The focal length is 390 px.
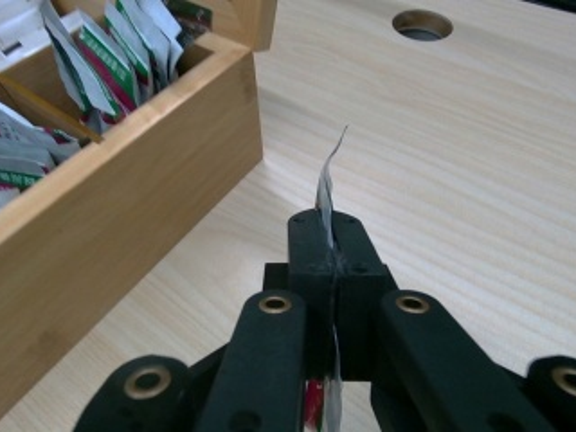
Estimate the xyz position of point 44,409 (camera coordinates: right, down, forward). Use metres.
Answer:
(-0.101, 0.080, 0.160)

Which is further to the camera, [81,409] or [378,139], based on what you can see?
[378,139]

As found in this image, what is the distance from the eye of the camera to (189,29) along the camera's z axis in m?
0.194

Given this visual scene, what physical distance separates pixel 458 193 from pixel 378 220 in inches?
2.02

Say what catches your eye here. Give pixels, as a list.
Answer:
- thin tea packet (324,189)

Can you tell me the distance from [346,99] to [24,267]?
0.703ft

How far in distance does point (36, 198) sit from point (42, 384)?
88mm

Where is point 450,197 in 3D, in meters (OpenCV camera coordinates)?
(0.092, -0.011, 0.221)

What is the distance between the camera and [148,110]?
0.155 metres

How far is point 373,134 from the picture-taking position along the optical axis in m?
0.251

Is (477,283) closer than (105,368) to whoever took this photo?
No

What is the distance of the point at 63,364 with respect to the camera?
0.170 metres

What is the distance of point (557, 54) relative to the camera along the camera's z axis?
30.0 cm

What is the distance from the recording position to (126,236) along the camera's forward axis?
169 millimetres

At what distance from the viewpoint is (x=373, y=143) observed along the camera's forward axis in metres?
0.246

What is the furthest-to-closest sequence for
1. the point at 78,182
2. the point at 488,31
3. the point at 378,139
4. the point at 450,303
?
the point at 488,31
the point at 378,139
the point at 450,303
the point at 78,182

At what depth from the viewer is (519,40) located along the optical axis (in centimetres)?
31.1

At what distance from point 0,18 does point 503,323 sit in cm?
30.5
